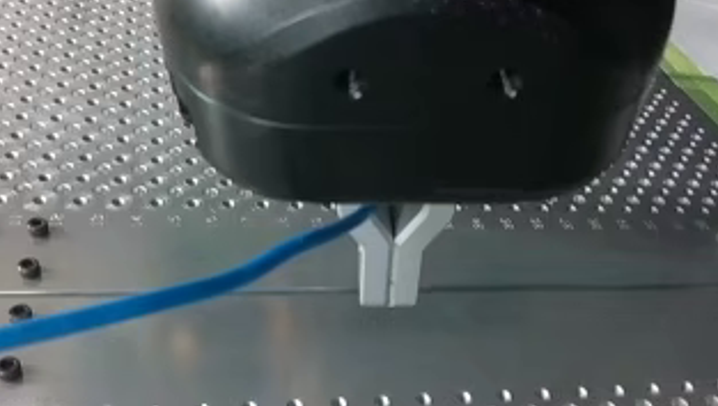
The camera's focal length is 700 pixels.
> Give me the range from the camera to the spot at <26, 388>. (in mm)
281 mm
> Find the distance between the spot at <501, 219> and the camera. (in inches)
17.0 in
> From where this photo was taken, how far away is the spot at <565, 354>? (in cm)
35.2 cm
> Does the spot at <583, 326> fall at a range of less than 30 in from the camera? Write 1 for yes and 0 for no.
1
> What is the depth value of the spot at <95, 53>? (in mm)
501 mm
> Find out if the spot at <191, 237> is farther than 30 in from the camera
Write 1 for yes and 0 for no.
0
